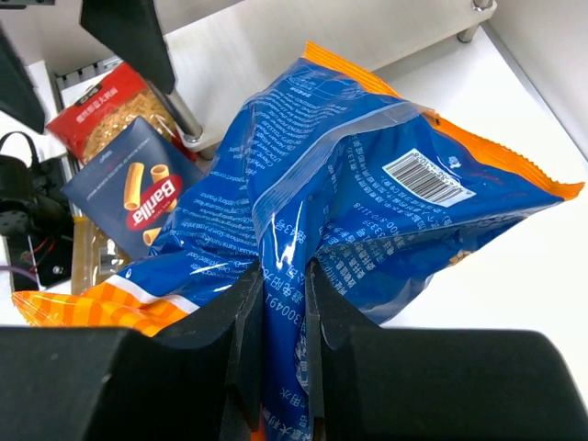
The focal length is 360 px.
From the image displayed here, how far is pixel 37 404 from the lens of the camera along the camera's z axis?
0.098 feet

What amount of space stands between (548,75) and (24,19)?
0.813 metres

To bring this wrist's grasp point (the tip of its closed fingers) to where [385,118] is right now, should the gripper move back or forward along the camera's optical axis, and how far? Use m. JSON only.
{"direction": "forward", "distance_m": 0.019}

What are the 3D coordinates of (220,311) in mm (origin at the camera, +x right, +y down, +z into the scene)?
(-20, 23, 87)

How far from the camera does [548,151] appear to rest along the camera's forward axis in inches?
21.30

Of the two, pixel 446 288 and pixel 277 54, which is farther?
pixel 277 54

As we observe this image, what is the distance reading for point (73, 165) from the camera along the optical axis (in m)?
0.575

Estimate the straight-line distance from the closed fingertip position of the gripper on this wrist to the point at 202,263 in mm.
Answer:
38

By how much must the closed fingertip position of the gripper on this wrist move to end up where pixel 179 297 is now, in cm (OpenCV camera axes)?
(-4.7, 1.5, 0.6)

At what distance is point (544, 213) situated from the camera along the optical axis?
517 millimetres

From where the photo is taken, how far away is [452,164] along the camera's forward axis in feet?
0.545

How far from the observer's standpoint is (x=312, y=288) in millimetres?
106

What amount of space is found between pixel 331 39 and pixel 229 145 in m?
0.415

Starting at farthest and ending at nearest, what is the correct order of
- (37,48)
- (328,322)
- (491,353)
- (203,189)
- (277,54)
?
(37,48) → (277,54) → (203,189) → (328,322) → (491,353)

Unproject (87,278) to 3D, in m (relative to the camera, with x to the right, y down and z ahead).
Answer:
(-0.297, 0.085, 0.496)

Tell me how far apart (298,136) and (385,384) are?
141 millimetres

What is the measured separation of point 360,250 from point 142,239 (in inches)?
14.75

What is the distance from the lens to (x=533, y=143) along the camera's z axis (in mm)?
546

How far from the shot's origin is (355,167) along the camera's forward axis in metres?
0.159

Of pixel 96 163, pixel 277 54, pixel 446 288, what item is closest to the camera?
pixel 96 163

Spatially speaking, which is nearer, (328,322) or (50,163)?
(328,322)

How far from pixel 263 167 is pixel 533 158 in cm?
53.7

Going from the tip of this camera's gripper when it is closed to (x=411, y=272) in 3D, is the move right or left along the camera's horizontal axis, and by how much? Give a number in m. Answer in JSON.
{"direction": "right", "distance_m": 0.054}

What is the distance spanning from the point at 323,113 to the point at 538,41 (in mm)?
545

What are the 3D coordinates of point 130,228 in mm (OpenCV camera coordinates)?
(-214, 13, 449)

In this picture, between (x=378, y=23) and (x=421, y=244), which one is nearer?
(x=421, y=244)

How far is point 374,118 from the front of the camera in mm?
166
